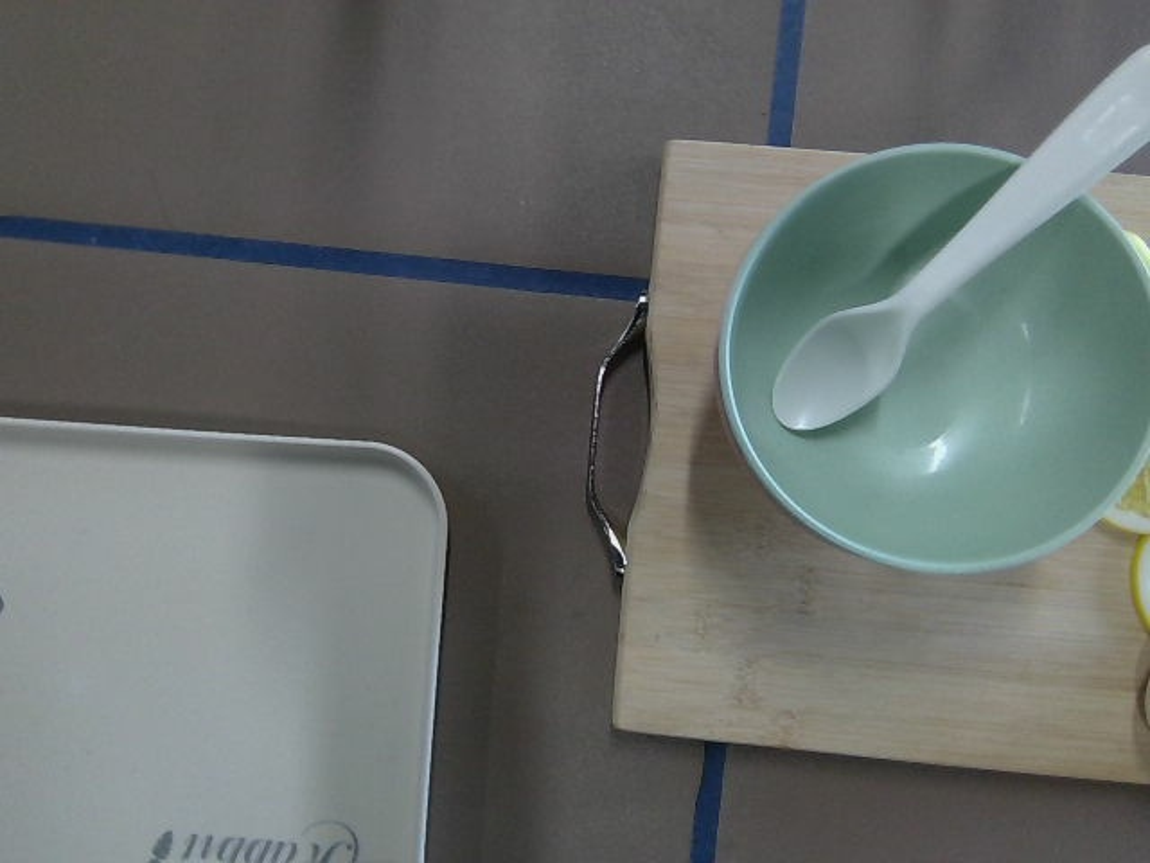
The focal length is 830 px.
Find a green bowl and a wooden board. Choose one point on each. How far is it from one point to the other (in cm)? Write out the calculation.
Green bowl: at (1008, 432), depth: about 29.5 cm
Wooden board: at (764, 637), depth: about 32.8 cm
Gap in the image plane: about 11.4 cm
Depth gap = 32.8 - 29.5 = 3.3 cm
Total distance = sqrt(gap in the image plane^2 + depth gap^2) = sqrt(11.4^2 + 3.3^2) = 11.9 cm
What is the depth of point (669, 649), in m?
0.33
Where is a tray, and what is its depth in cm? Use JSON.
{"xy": [221, 597], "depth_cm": 34.9}
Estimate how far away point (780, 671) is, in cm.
32.8
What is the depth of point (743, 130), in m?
0.35
